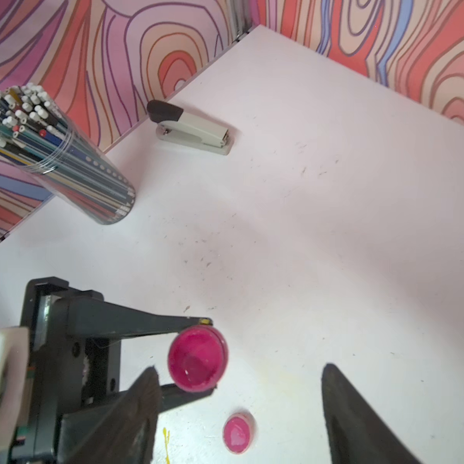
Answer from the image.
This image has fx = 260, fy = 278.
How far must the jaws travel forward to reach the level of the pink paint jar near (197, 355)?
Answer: around 3.2 cm
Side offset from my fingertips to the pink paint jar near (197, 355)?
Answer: 2.5 cm left
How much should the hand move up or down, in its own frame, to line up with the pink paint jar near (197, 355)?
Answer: 2.6 cm down
